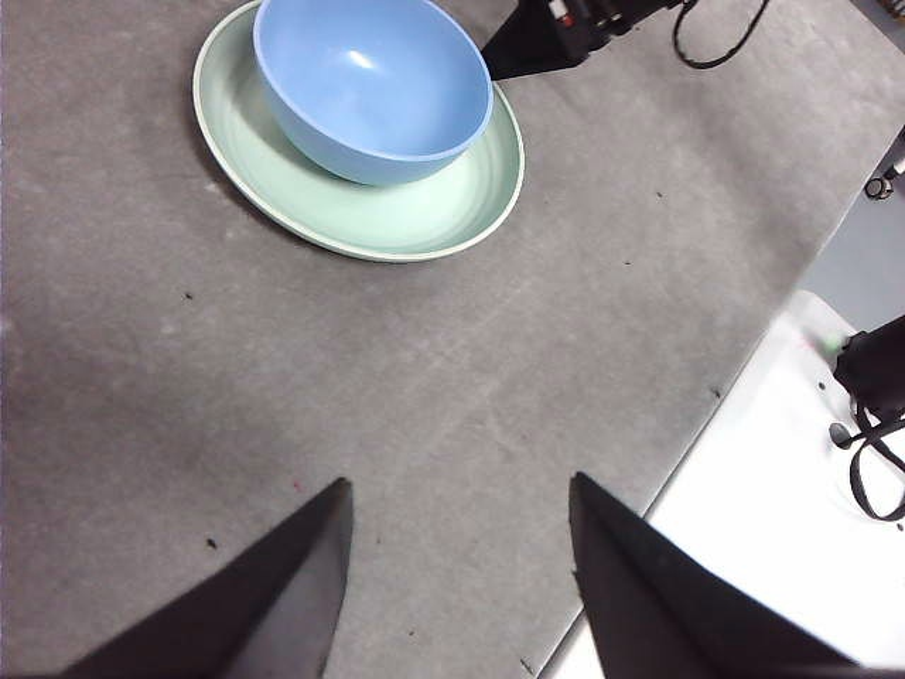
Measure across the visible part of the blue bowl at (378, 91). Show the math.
Physical span ~ 13.4 cm
Edges: (266, 92), (491, 92)
Span in pixels = 491 - 266 = 225 px
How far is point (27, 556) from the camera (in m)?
0.255
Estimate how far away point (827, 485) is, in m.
0.434
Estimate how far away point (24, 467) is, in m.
0.267
